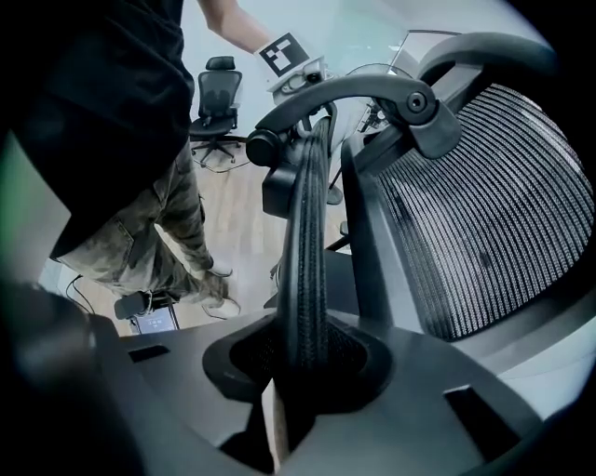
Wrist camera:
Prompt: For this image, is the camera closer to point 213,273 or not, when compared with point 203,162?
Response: Yes

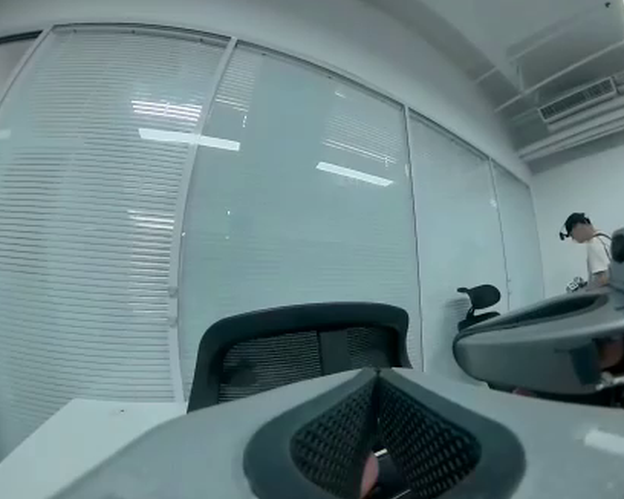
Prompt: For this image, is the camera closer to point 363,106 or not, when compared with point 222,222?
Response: No

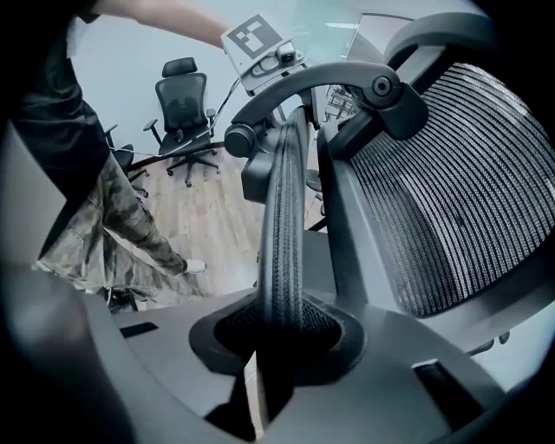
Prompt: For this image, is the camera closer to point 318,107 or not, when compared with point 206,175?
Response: Yes

